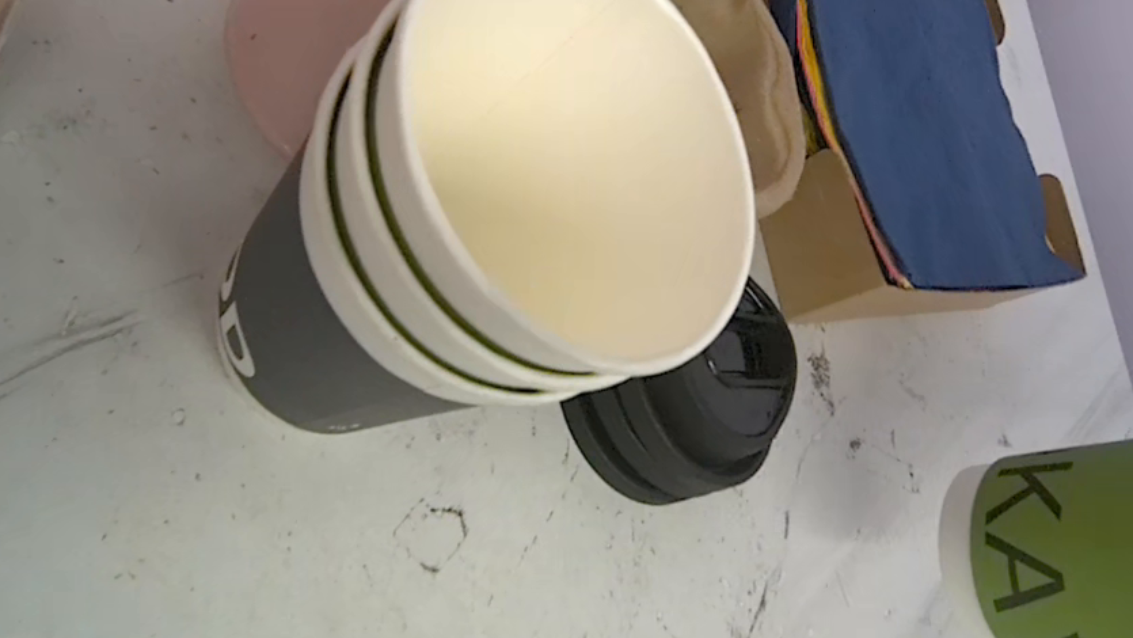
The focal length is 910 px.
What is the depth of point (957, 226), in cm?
45.2
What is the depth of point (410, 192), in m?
0.156
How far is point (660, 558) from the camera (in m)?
0.340
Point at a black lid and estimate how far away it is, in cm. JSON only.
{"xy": [676, 433], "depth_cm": 31.2}
